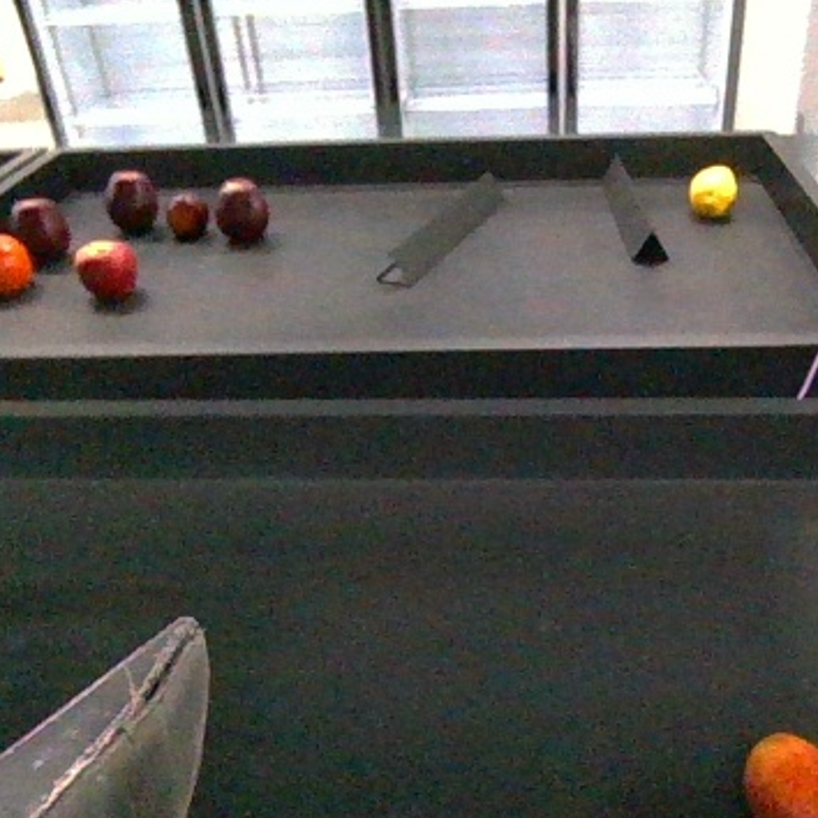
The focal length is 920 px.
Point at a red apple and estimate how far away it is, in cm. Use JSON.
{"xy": [105, 266], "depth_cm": 114.7}
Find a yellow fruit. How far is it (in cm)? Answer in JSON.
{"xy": [717, 188], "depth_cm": 133.5}
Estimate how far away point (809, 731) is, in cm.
58.8
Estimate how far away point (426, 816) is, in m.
0.544
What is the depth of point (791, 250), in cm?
125.0
